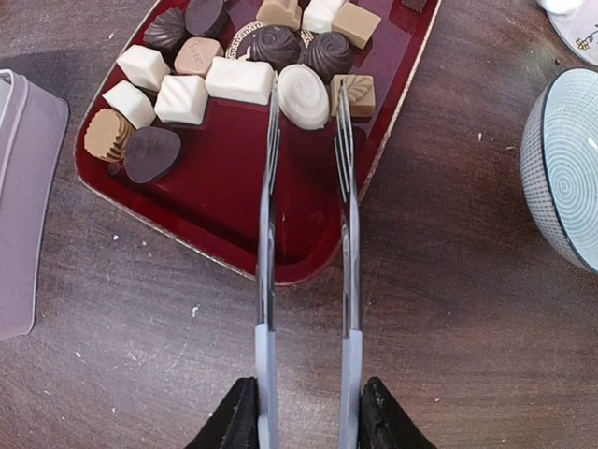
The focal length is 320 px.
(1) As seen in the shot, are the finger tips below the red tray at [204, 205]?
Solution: Yes.
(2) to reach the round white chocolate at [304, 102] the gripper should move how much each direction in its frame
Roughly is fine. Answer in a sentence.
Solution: For the tool tip to get to the round white chocolate at [304, 102], move it 2 millimetres to the left, 81 millimetres up and 107 millimetres forward.
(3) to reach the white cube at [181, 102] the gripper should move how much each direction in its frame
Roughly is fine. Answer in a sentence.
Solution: For the tool tip to get to the white cube at [181, 102], move it 68 millimetres to the left, 84 millimetres up and 105 millimetres forward.
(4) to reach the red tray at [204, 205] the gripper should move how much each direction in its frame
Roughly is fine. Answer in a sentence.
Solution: For the tool tip to get to the red tray at [204, 205], move it 56 millimetres to the left, 28 millimetres up and 95 millimetres forward.
